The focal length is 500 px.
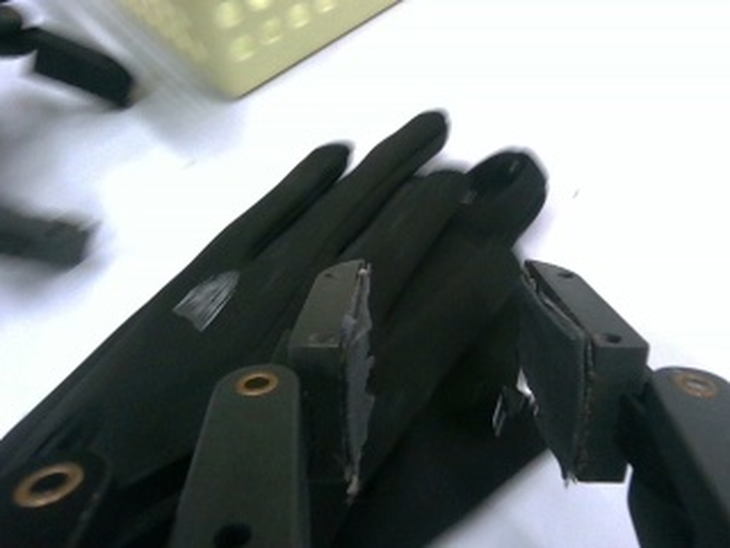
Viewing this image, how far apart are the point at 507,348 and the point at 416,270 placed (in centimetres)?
4.2

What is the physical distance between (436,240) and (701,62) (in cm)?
14.1

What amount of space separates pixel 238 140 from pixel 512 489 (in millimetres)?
170

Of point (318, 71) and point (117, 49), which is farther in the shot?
point (117, 49)

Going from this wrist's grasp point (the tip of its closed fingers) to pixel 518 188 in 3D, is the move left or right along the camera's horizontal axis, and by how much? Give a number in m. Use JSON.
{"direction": "right", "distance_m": 0.035}

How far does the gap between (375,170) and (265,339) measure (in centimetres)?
7.5

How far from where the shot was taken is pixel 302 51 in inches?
9.10

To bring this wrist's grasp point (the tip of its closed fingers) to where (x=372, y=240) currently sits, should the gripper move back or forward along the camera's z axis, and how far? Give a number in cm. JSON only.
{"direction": "forward", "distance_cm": 5.5}

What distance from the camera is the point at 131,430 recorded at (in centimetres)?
13.2

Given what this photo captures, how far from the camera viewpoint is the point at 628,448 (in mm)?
70

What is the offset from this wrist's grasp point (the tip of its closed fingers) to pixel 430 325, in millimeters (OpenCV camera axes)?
(1, 8, 29)

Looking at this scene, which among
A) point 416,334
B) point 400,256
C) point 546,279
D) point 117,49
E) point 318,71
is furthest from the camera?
point 117,49

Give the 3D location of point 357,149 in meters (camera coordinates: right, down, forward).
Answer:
(-0.003, -0.050, 0.200)

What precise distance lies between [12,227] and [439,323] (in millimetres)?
148

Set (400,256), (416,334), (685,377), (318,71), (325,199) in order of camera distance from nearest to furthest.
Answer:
(685,377), (416,334), (400,256), (325,199), (318,71)

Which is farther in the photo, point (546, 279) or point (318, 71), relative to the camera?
point (318, 71)

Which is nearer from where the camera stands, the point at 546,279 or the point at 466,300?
the point at 546,279

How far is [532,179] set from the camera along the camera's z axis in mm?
166

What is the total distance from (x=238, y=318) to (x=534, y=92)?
14.8cm

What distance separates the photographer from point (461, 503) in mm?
108

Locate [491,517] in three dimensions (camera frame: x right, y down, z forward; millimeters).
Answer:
(32, 61, 122)

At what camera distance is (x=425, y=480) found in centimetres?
11.2

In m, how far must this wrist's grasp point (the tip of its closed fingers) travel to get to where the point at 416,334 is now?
0.028

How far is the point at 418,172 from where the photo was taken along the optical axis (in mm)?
187

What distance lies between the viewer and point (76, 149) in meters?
0.230

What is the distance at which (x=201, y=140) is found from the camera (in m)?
0.219

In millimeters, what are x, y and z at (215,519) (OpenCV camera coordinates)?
(-15, 24, 51)
